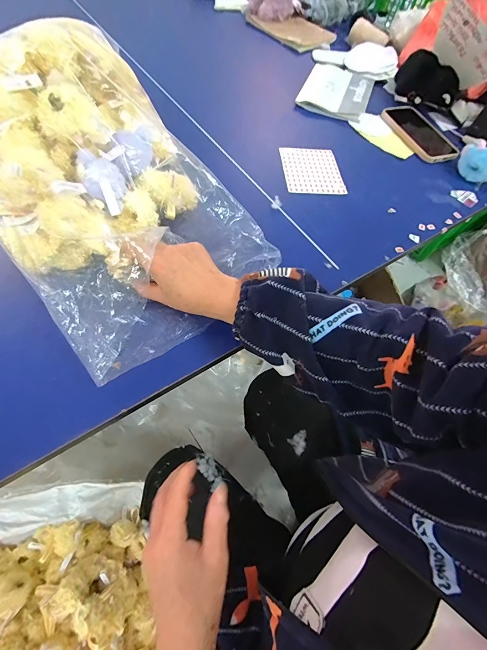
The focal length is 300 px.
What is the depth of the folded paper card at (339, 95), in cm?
66.4
